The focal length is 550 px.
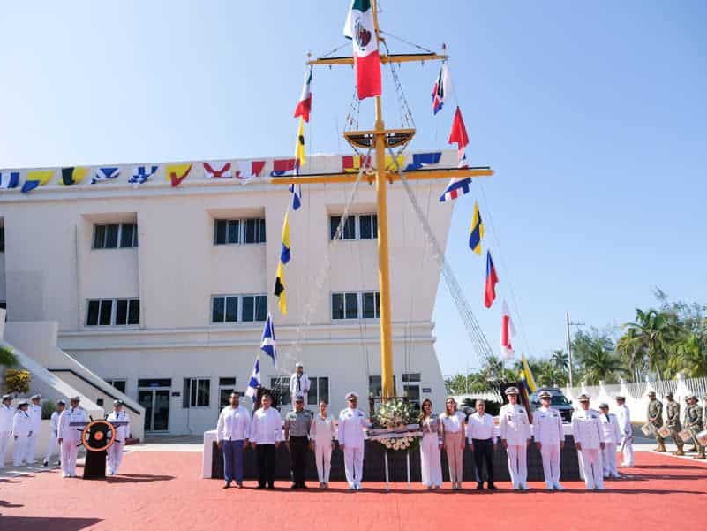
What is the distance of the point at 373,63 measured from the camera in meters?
12.4

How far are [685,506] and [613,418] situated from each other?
3.78 meters

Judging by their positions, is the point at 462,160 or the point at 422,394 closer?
the point at 462,160

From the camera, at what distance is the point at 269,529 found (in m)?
6.80

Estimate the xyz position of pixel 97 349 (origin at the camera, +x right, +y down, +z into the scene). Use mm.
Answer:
(-12261, 4014, 26040)

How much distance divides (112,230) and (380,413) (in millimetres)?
21869

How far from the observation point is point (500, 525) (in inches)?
275

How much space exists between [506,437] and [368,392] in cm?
1470

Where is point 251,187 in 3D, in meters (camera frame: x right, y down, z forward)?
(-4.82, -3.65, 25.65)

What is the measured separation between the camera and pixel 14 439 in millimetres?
13996

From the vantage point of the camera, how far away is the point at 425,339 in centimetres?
2503

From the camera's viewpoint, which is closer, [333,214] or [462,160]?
[462,160]

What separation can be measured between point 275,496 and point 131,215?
21143 millimetres

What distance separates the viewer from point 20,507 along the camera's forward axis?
8.19 m

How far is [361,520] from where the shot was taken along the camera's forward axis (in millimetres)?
7276

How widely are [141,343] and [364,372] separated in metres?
10.7

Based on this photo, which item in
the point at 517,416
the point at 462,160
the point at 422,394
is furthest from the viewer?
the point at 422,394

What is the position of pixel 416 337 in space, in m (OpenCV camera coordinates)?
(2.86, 3.31, 25.02)

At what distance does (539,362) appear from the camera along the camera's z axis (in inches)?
2965

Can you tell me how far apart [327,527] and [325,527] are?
0.07 metres

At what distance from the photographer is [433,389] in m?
24.6

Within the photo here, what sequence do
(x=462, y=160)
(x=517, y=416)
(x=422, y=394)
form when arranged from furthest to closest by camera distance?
(x=422, y=394) → (x=462, y=160) → (x=517, y=416)

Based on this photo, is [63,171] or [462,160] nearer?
[462,160]
